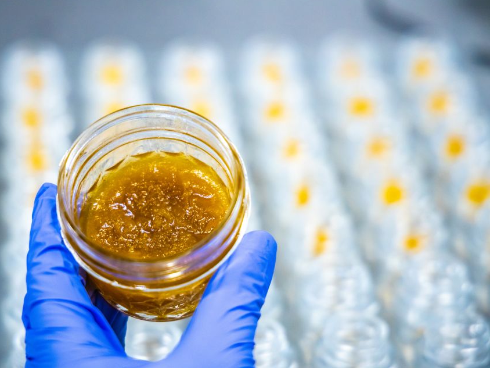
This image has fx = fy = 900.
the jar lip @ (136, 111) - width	2.7 inches
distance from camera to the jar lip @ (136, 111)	13.7 inches
